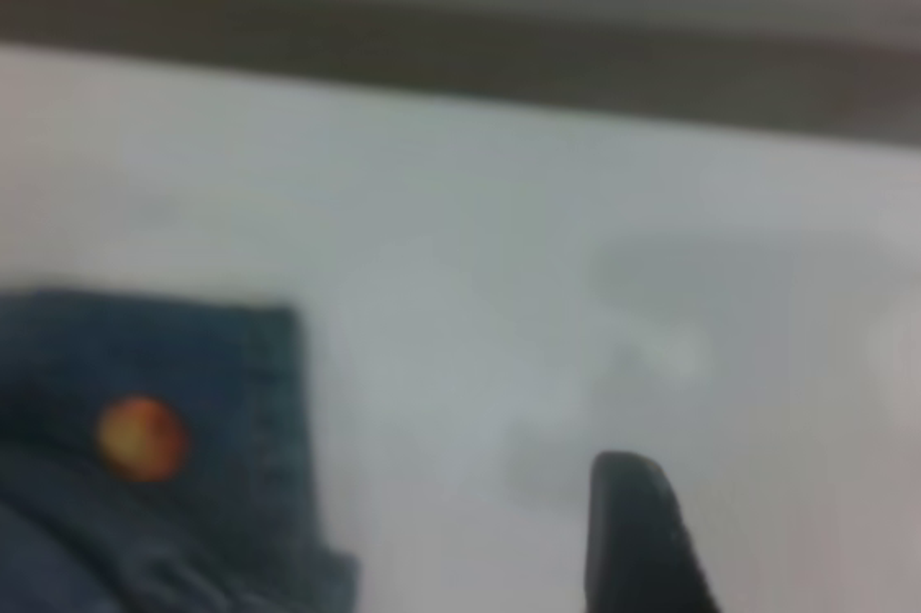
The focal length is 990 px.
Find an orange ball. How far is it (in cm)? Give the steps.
Location: (145, 441)
Endpoints: (99, 438), (187, 438)
Span in the image = 187 - 99 = 88 px
Real span ~ 3.2 cm
Distance = focal length * real span / span in the image = 990 * 3.2 / 88 = 36.0 cm
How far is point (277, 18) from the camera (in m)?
0.44
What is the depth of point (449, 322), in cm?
37.6
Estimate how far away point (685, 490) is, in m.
0.36
